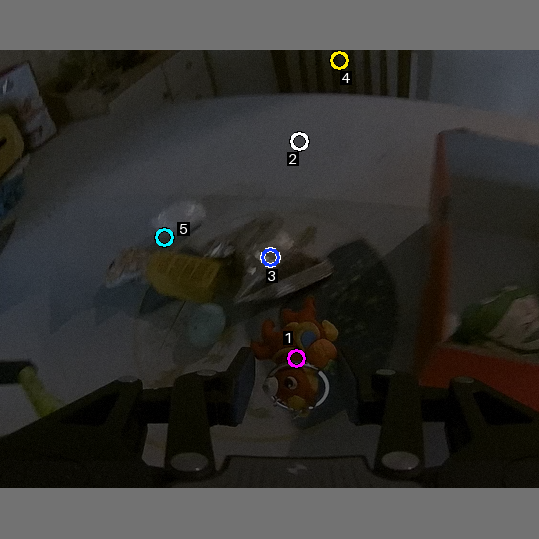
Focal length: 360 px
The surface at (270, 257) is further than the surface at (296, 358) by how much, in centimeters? 17.0 cm
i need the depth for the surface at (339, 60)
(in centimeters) 102.8 cm
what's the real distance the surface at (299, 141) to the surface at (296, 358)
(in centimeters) 41.4 cm
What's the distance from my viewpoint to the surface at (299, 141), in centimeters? 49.0 cm
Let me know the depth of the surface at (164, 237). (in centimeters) 40.8 cm
